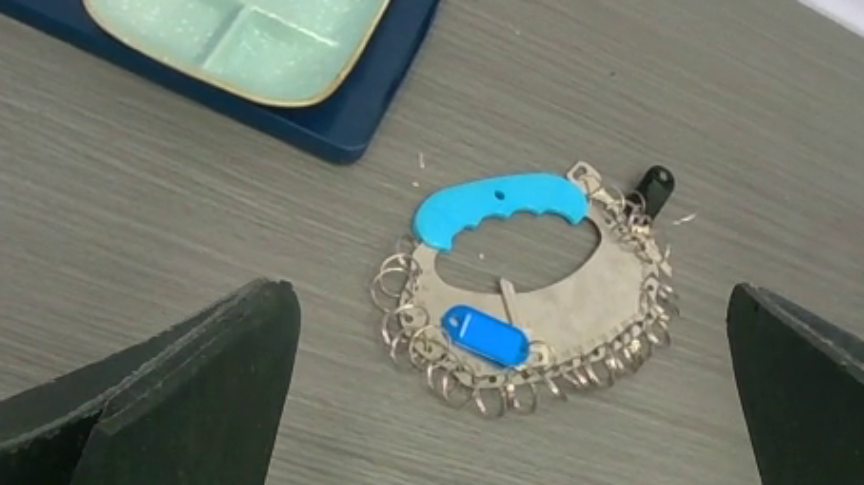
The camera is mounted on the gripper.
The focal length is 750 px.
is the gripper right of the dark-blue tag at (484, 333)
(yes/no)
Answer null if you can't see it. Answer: yes
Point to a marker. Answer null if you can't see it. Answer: null
